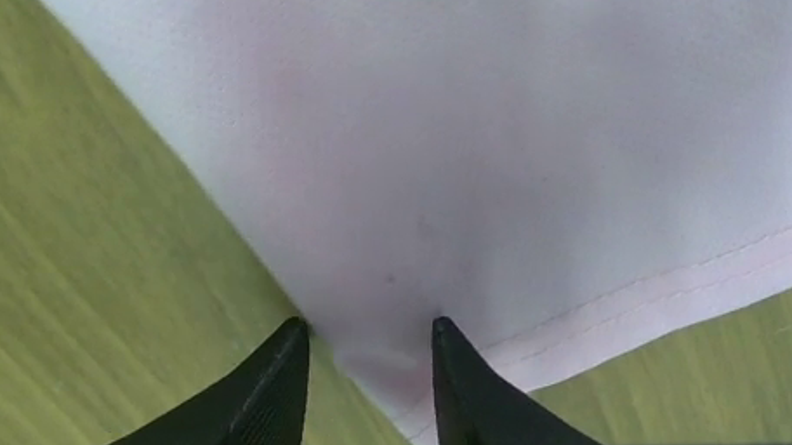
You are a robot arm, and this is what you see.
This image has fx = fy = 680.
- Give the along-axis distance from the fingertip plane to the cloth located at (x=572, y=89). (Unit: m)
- Around 0.016 meters.
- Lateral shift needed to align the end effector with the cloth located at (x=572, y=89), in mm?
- 38 millimeters right.
